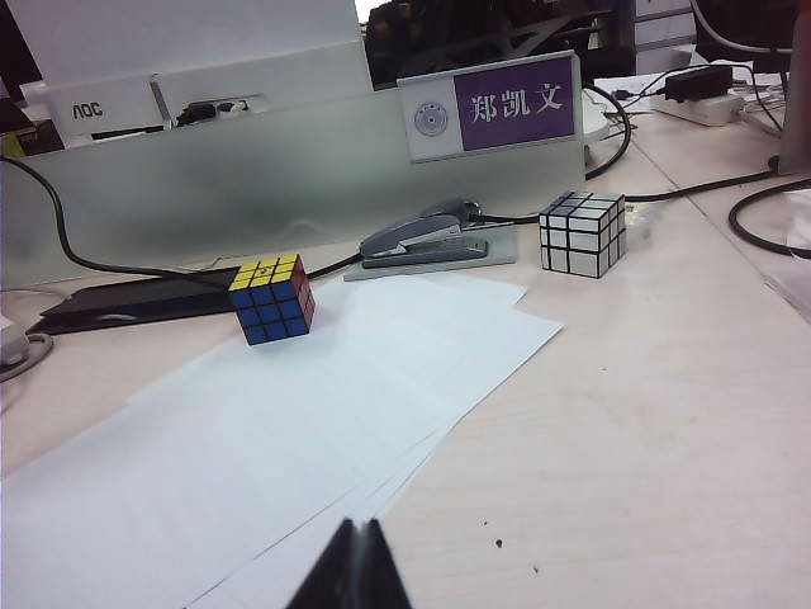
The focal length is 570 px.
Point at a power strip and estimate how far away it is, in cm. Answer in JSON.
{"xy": [719, 111], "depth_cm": 80.7}
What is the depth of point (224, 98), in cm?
77.9
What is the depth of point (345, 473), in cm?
36.2
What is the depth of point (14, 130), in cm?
93.1
